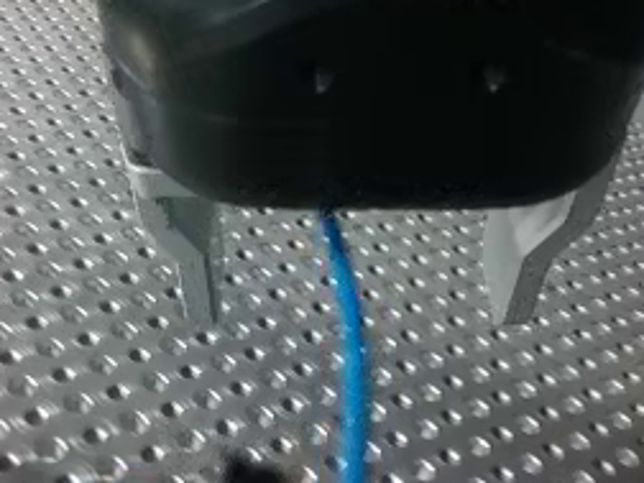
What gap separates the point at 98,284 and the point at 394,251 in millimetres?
146

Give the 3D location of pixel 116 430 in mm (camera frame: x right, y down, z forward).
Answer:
(-69, 64, 257)

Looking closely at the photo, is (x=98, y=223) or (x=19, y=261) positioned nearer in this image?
(x=19, y=261)

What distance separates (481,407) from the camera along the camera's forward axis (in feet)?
1.030

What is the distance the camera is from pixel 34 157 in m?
0.376

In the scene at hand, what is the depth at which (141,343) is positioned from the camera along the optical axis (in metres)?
0.293

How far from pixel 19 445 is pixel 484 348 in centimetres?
19.7

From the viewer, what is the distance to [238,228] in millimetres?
368

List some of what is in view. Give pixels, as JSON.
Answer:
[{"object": "thin blue cable", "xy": [348, 420]}]

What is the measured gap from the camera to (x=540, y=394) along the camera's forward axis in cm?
32.6

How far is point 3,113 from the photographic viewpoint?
40.0cm

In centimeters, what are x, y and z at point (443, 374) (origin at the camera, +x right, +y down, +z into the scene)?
(5.0, 5.5, 32.1)

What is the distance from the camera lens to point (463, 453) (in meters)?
0.288

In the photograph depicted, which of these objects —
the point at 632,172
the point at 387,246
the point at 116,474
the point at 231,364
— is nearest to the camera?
the point at 116,474

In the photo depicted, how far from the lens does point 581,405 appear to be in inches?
12.90

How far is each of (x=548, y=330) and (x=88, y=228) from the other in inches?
8.45

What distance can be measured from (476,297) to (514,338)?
0.094ft

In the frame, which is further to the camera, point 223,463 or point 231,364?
point 231,364
